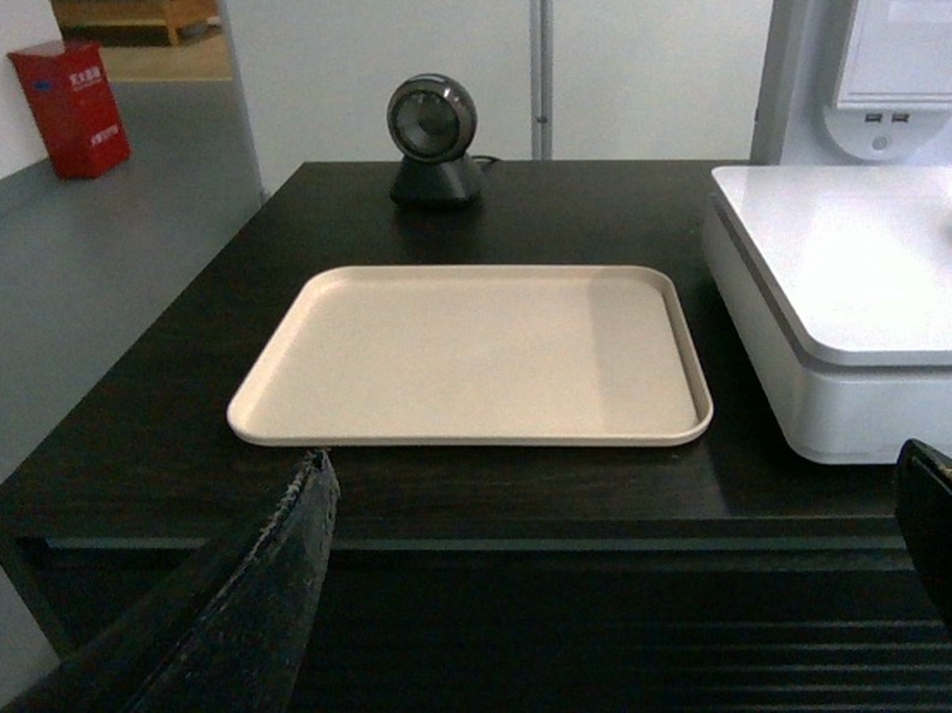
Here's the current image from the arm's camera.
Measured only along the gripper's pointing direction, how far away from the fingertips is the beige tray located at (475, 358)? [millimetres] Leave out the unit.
334
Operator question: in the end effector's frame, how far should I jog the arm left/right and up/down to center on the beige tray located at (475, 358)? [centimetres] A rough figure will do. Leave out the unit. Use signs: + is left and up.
[6, -21]
